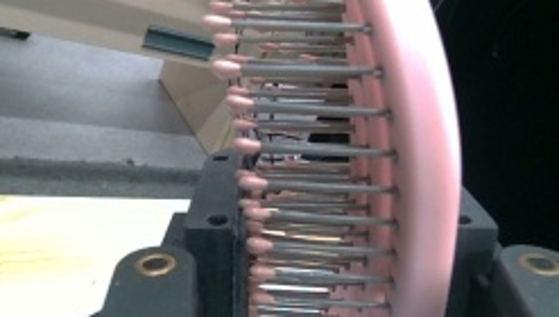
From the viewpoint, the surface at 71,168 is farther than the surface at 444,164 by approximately 128 centimeters.
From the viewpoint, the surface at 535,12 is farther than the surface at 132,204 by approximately 85 centimeters.
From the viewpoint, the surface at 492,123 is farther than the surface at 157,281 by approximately 124 centimeters.
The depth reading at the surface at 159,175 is 150 centimeters.
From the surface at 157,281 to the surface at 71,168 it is 140 centimeters.
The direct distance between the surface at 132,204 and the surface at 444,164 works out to 33 centimeters.
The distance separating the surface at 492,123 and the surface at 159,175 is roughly 96 centimeters.
